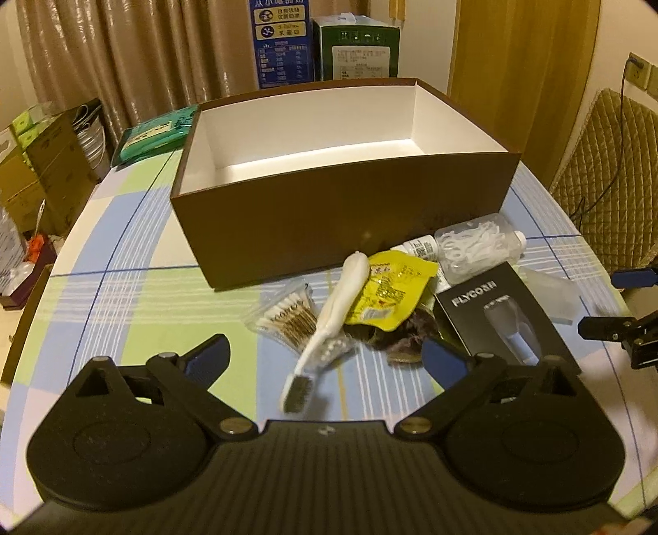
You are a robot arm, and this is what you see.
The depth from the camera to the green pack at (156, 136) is 45.6 centimetres.
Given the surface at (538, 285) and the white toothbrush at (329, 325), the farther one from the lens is the surface at (538, 285).
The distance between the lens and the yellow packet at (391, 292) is 24.6 centimetres.
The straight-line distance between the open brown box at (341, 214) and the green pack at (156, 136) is 41.5 centimetres.
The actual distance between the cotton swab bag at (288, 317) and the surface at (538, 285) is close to 25.7 centimetres.
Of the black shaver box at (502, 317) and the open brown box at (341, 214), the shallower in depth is the black shaver box.
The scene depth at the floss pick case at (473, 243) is 27.9 centimetres.
